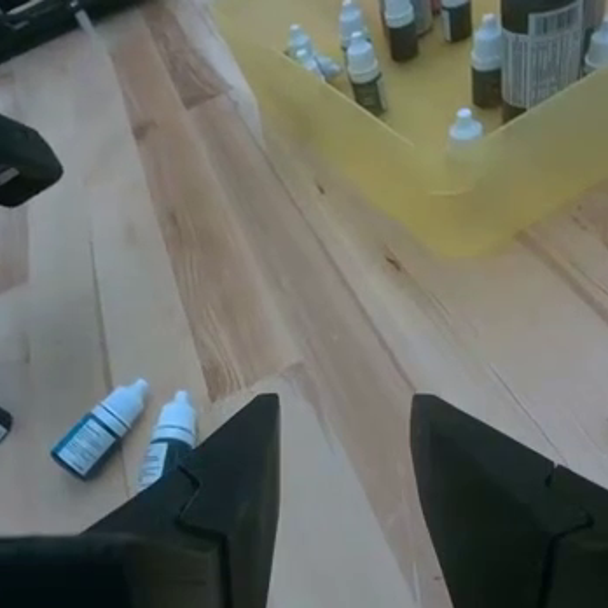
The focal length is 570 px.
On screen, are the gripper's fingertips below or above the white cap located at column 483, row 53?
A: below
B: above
A: below
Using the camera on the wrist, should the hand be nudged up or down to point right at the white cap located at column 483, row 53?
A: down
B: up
B: up
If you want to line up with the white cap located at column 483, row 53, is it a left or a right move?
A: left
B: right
B: right
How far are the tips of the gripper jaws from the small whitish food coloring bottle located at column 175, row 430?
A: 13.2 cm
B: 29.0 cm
A: 13.2 cm
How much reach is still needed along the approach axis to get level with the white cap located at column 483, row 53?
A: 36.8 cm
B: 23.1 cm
B: 23.1 cm
